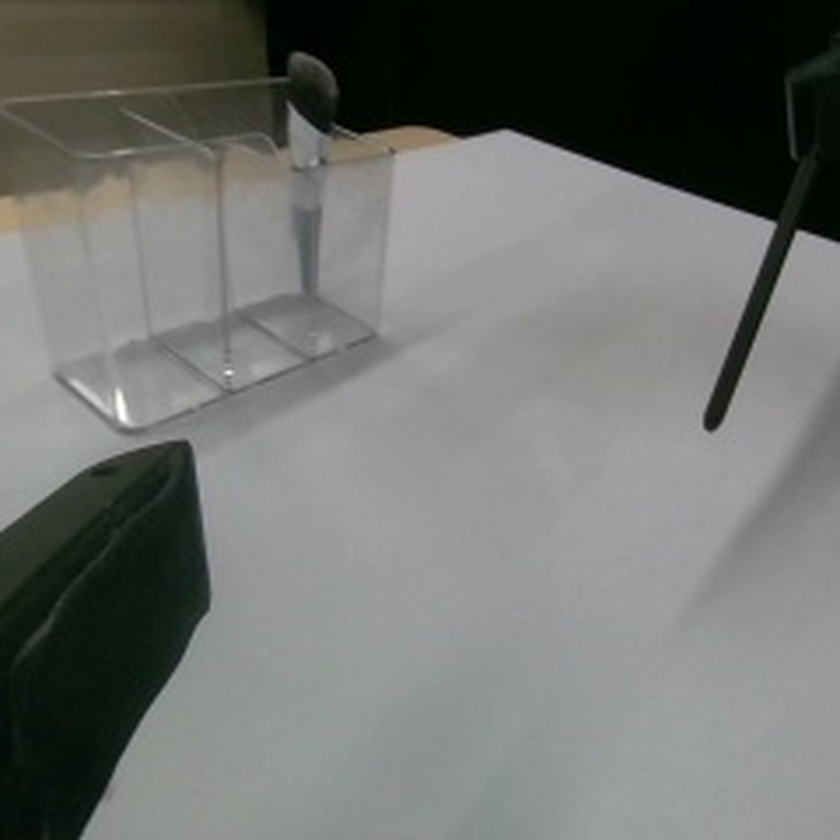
Does a 60 millimeters opening suffice to grasp the organizer across its width?
[a] Yes [b] No
[b]
